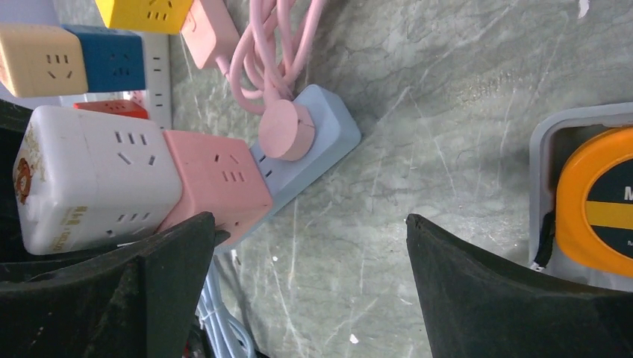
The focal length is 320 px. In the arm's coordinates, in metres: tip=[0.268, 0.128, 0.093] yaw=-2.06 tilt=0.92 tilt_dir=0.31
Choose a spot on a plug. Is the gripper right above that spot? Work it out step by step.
Plug: at (42, 68)
Going straight down, the gripper lands at: (403, 180)
Gap right in the picture ≈ -0.294 m
Gap up in the picture ≈ 0.075 m
Picture right, in the arm's axes = (cos(yaw), sin(yaw)) = (cos(-2.06), sin(-2.06)) = (-0.470, -0.883)
Picture up, in the arm's axes = (-sin(yaw), cos(yaw)) = (0.883, -0.470)
Move = gap right · picture right + gap up · picture up = -0.294 · (-0.470, -0.883) + 0.075 · (0.883, -0.470) = (0.204, 0.224) m
New position = tip + move = (0.268, 0.128) + (0.204, 0.224) = (0.472, 0.352) m
Length of the move = √(0.204² + 0.224²) = 0.303 m
Lined up (within 0.02 m)? 0.303 ≥ 0.02, so no
